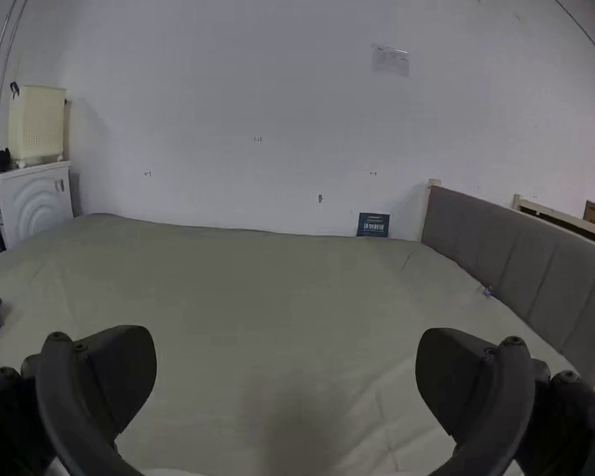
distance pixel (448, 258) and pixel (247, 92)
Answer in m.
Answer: Approx. 1.218 meters
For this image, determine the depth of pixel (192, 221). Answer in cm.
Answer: Approx. 124.4 centimeters
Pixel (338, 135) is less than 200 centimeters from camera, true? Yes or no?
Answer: Yes
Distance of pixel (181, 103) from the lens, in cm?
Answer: Approx. 104.0 centimeters
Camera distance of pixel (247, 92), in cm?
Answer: Approx. 103.4 centimeters
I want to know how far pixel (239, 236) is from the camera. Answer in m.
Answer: Approx. 1.097 meters
